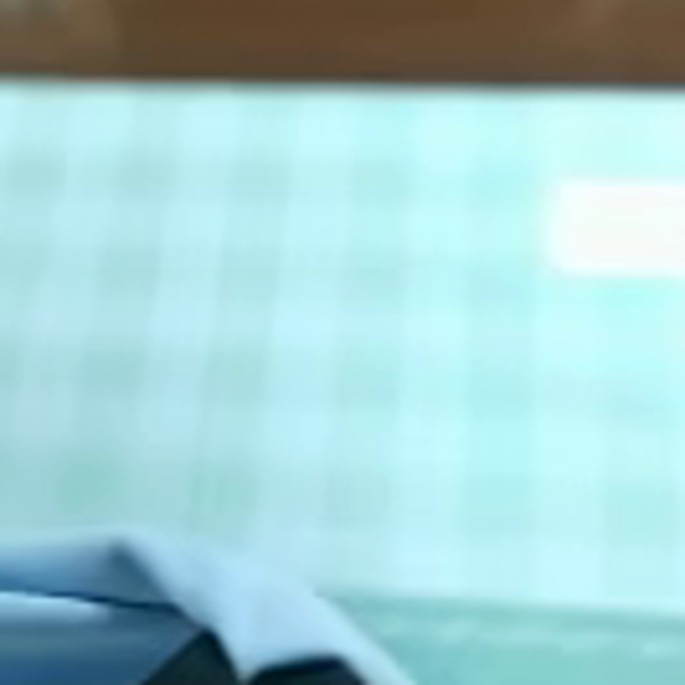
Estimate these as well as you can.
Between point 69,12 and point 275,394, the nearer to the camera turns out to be point 275,394.
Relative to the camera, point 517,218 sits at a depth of 29.4 inches.
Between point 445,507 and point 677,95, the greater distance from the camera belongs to point 677,95.
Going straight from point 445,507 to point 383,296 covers 5.6 inches.
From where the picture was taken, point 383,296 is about 28.6 inches away.
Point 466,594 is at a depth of 24.9 inches.
